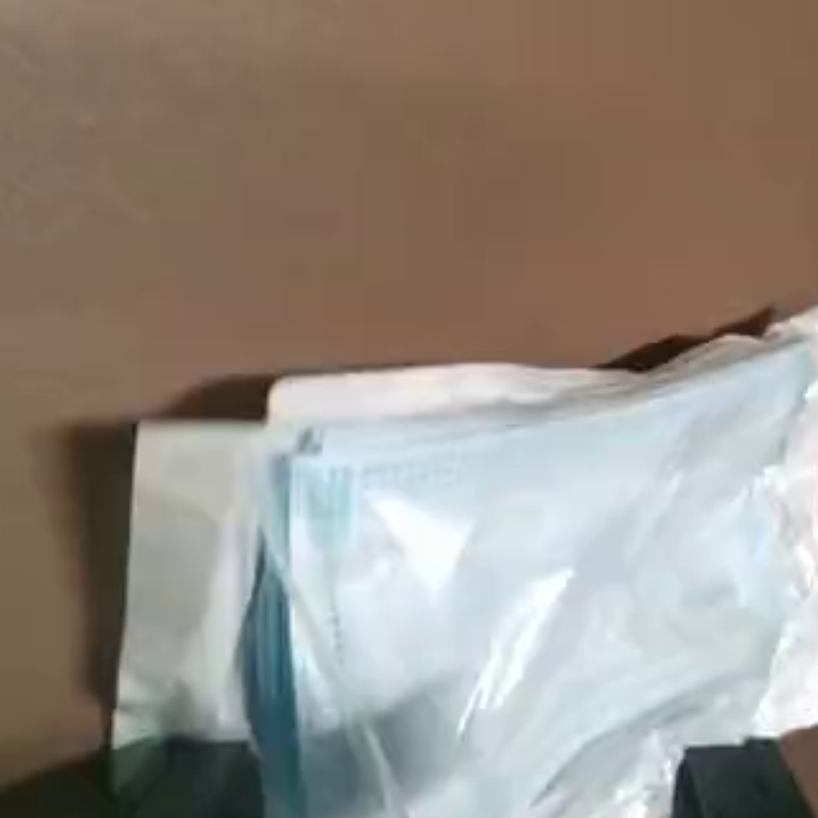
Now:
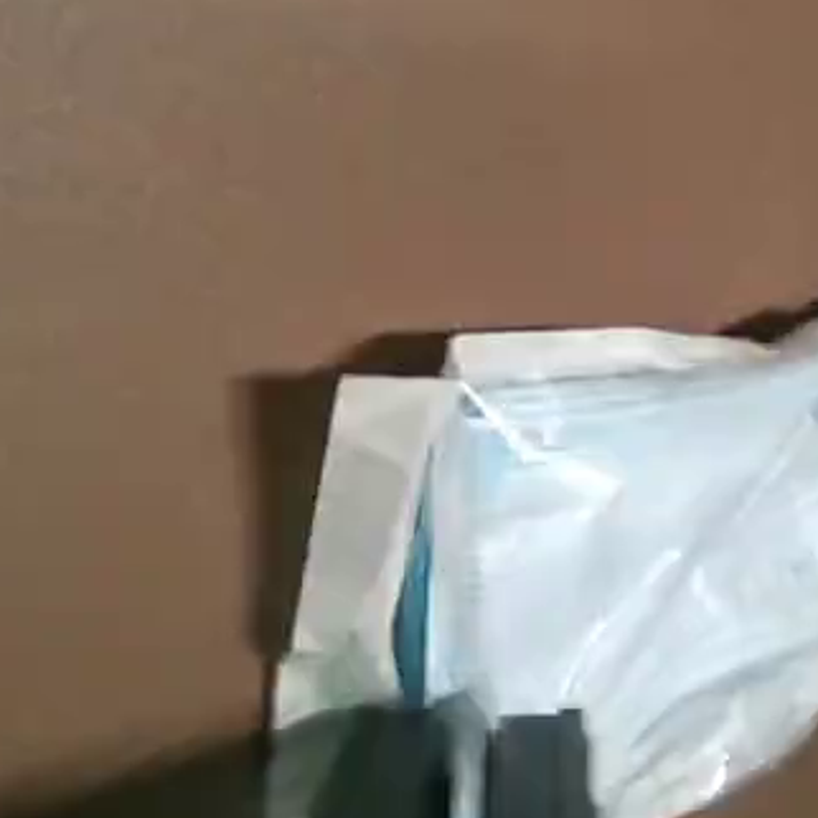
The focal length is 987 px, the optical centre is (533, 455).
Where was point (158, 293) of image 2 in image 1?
[142, 346]
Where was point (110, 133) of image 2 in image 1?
[99, 214]
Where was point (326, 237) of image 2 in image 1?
[288, 292]
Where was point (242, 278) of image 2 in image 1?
[215, 330]
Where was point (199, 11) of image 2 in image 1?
[173, 108]
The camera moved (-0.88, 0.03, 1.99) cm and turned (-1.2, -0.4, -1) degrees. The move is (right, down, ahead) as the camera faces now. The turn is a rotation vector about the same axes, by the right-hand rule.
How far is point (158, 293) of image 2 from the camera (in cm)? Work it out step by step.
In image 1: (142, 346)
Lens distortion: small
Corrected for the turn = (142, 346) rotated by (1.2, 0.4, 1) degrees = (151, 319)
Disparity in y = 319 - 293 = 26 px
Pixels from centre = 319 - 455 = -136 px
Depth = (focal length × move down - pixels from centre × move ahead) / disparity = (987 × 0.03 - (-136) × 1.99) / 26 = (29.61 - (-270.64)) / 26 = 300.25 / 26 = 11.5 cm
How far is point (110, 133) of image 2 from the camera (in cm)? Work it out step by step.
In image 1: (99, 214)
Lens distortion: small
Corrected for the turn = (99, 214) rotated by (1.2, 0.4, 1) degrees = (109, 185)
Disparity in y = 185 - 133 = 52 px
Pixels from centre = 185 - 455 = -270 px
Depth = (focal length × move down - pixels from centre × move ahead) / disparity = (987 × 0.03 - (-270) × 1.99) / 52 = (29.61 - (-537.3)) / 52 = 566.91 / 52 = 10.9 cm
